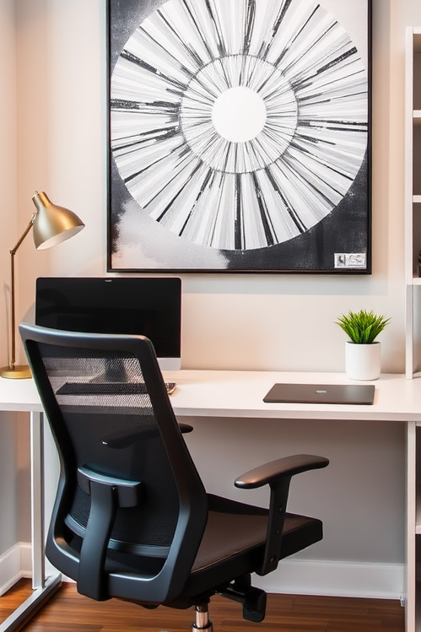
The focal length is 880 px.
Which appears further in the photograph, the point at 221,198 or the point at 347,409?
the point at 221,198

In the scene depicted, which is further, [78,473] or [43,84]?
[43,84]

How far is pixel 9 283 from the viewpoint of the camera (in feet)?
10.2

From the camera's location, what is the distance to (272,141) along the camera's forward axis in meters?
2.95

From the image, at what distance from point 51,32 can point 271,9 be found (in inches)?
31.1

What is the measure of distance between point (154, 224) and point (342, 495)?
113 centimetres

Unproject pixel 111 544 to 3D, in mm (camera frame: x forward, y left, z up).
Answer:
(2025, 221, -514)

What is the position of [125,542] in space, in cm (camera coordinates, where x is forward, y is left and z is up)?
(201, 19, -51)

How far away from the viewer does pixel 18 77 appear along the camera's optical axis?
3140 millimetres

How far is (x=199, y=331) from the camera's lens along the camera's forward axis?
3.08 m

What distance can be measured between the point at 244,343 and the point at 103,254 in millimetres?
594

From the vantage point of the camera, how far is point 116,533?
202 cm

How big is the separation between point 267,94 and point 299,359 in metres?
0.91

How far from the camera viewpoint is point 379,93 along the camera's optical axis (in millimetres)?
2891

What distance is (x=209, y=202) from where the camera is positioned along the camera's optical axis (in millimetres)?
3006

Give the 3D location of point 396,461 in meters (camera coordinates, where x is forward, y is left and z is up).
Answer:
(2.98, -0.63, -0.49)

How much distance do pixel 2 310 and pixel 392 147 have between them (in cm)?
145

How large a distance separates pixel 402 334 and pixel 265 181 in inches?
27.3

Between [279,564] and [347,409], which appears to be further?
[279,564]

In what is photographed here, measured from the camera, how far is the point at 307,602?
118 inches

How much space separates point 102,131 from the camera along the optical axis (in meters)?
3.09
